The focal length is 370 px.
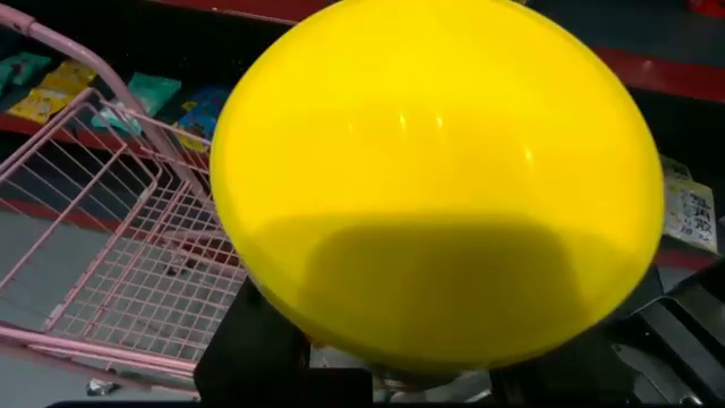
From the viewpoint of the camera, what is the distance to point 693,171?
89.6 centimetres

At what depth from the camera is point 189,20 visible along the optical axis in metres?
0.905

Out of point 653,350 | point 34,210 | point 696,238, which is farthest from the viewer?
point 34,210

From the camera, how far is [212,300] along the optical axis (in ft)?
3.637

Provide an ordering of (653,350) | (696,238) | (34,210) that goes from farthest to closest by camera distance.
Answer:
(34,210)
(696,238)
(653,350)

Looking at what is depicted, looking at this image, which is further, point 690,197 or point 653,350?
point 690,197

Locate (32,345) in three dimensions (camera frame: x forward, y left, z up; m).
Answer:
(0.477, 0.439, -0.179)

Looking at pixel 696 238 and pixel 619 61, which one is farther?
pixel 696 238

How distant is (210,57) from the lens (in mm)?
984

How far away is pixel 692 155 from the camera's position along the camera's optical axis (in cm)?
91.8

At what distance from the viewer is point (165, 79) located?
0.953 metres

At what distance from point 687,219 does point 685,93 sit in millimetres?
417

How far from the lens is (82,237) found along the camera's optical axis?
4.257ft

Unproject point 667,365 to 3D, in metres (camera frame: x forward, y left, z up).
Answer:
(0.394, -0.321, -0.167)

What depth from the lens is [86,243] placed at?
1289mm

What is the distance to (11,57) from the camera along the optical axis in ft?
3.119

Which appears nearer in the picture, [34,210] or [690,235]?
[690,235]

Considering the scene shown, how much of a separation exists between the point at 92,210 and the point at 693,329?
57.12 inches

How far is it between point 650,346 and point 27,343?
76.2 centimetres

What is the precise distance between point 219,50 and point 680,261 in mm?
1226

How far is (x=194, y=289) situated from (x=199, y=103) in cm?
53.9

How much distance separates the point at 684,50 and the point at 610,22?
11.4 centimetres

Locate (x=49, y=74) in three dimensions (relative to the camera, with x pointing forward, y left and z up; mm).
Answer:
(935, 817, 347)
